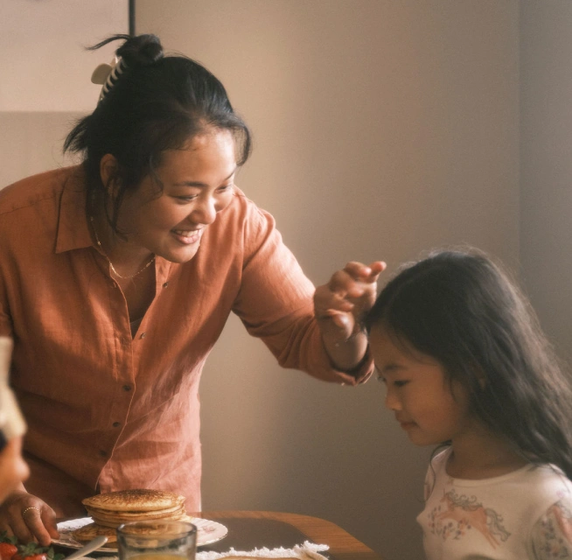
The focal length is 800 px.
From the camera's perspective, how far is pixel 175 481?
1587 millimetres

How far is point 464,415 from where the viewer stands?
121 cm

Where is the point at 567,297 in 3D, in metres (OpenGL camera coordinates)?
(0.77, -0.05, -2.20)

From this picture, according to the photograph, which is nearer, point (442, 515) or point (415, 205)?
point (442, 515)

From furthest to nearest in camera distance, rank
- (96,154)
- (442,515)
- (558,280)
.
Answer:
(558,280)
(96,154)
(442,515)

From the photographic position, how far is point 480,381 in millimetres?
1201

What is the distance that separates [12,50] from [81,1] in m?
0.24

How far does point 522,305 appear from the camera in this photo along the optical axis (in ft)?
4.17

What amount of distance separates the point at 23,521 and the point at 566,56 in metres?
1.85

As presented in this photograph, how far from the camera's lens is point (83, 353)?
142cm

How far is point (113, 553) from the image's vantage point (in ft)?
3.70

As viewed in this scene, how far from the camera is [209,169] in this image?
1297 millimetres

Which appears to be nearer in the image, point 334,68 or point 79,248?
point 79,248

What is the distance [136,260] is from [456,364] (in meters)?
0.65

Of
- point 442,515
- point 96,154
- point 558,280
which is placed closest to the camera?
point 442,515

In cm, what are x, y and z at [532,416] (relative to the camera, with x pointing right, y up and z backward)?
(36, -20, -116)

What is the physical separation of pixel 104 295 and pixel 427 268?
591 millimetres

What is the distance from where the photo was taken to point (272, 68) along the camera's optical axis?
239 cm

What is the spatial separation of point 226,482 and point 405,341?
1.33 m

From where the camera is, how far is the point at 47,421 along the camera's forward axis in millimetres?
1483

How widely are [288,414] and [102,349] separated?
3.58 feet

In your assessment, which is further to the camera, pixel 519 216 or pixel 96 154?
pixel 519 216

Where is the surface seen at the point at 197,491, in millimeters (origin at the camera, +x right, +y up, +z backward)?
(-186, -442, -1668)
